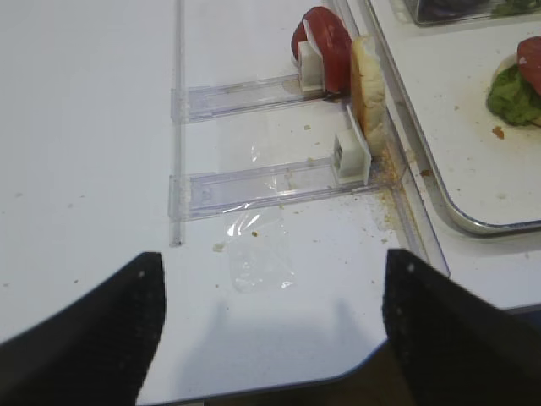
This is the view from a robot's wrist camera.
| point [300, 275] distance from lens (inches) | 11.3 |
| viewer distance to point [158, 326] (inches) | 4.5 |
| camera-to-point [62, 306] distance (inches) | 11.4 |
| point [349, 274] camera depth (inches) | 11.2 |
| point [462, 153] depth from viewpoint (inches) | 12.9 |
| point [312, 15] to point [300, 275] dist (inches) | 8.6 |
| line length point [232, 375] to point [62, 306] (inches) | 5.1 |
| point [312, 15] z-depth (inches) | 14.0 |
